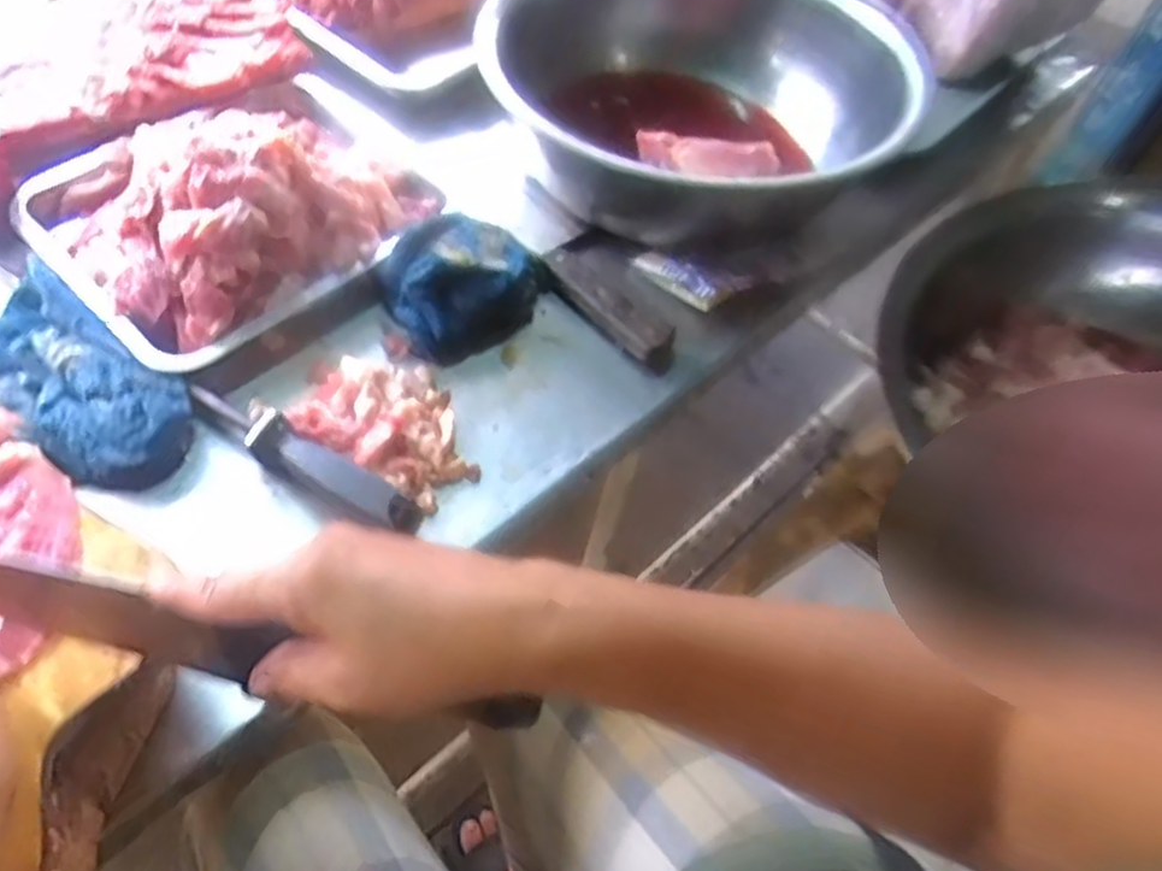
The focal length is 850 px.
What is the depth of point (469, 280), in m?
0.651
